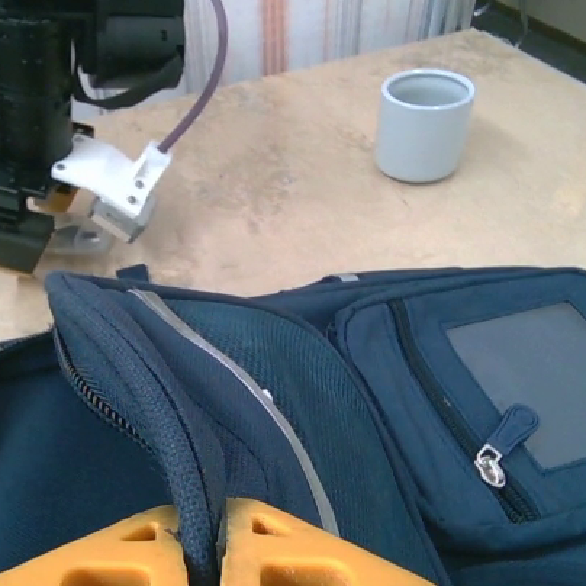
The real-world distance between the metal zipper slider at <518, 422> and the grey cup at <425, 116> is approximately 30.3 cm.
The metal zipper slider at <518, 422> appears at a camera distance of 23.0 cm.
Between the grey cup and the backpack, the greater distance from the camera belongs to the grey cup.
